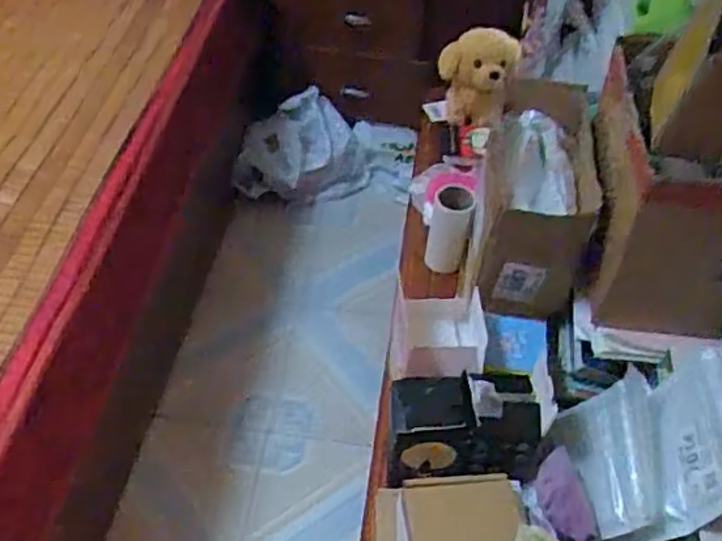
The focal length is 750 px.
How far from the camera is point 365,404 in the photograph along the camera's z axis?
4.697 ft

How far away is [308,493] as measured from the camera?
1303 mm

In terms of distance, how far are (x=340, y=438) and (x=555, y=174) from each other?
0.775 m

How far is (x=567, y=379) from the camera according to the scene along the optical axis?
74.0 cm

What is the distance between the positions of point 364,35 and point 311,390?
0.775 meters

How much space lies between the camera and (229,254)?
5.804 ft

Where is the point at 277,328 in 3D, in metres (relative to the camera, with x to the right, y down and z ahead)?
(-0.173, 0.121, 1.562)

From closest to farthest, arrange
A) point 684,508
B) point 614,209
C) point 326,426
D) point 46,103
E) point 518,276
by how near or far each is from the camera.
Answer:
point 684,508 < point 614,209 < point 518,276 < point 46,103 < point 326,426

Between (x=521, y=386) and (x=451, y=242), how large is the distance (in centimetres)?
27.4

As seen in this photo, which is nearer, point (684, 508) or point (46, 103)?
point (684, 508)

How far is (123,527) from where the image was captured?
1241 mm

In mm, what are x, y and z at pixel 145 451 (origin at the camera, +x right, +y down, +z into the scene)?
(-387, 326, 1345)

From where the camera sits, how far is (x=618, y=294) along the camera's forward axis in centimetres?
68.0

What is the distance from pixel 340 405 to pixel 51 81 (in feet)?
2.539

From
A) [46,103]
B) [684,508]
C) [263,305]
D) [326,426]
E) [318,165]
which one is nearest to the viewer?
[684,508]

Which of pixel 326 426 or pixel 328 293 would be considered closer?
pixel 326 426

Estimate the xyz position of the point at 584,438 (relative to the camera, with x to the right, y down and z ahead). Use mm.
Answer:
(195, 147, 664)

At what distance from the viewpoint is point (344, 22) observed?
1633 mm

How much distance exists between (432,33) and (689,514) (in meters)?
1.060

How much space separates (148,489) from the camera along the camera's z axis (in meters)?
1.304

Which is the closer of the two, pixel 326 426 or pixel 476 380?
pixel 476 380

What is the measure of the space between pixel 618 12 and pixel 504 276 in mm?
497

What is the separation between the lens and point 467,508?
604 mm
